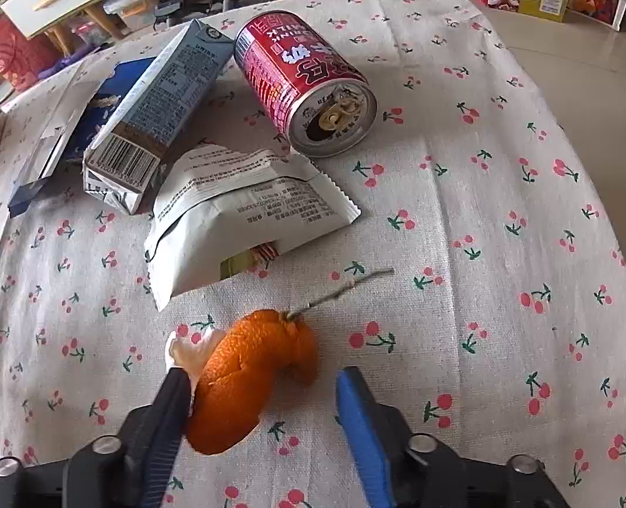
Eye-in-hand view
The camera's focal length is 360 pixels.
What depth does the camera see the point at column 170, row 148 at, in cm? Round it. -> 17 centimeters
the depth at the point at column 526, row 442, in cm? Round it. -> 11 centimeters
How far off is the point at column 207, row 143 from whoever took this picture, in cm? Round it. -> 20 centimeters
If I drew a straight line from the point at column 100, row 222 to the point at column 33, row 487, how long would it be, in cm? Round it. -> 17 centimeters
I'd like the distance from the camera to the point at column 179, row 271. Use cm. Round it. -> 13 centimeters
